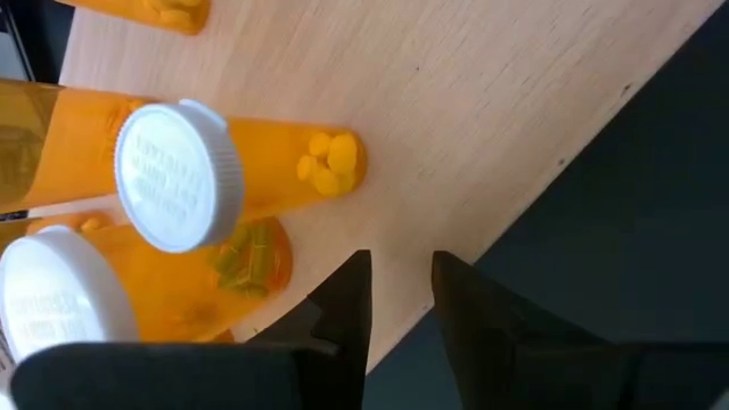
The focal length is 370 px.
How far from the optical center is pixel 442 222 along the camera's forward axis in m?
0.10

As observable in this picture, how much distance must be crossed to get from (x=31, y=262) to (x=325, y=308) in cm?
6.3

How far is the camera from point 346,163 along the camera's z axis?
0.336 ft

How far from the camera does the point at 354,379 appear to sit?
0.248 ft

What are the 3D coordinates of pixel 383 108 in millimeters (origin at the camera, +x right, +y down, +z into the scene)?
(5, -29, 106)

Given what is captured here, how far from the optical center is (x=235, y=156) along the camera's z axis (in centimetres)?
6.2

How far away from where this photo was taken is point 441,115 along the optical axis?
99mm

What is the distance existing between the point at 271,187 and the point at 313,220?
0.161 ft

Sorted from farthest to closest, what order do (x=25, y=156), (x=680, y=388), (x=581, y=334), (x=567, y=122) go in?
(x=25, y=156) > (x=567, y=122) > (x=581, y=334) > (x=680, y=388)

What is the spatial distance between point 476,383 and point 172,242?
0.07 m

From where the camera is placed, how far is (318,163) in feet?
0.30

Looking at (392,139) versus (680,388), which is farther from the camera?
(392,139)

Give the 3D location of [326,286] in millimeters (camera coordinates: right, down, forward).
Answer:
(-9, 17, 81)

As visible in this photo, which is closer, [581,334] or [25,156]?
[581,334]

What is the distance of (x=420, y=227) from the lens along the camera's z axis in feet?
0.35

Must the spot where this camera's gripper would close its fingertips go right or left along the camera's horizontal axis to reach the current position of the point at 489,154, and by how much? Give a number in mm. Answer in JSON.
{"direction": "right", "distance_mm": 21}

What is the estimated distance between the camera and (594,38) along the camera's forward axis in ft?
0.27

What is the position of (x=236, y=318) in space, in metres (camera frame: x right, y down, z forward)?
(-0.040, 0.033, 0.112)

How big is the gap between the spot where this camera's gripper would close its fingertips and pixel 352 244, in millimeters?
19

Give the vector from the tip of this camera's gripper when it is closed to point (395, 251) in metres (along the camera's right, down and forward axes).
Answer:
(-0.002, -0.006, 0.002)

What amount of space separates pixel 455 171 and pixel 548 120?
25 mm

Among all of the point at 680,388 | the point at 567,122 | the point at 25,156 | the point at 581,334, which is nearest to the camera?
the point at 680,388

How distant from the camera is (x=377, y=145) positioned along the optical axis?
4.27 inches

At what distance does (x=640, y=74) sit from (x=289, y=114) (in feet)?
0.31

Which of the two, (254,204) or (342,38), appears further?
(342,38)

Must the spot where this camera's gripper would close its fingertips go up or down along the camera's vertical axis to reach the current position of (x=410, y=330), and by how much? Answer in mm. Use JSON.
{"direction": "down", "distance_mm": 19}

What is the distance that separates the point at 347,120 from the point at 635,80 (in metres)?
0.07
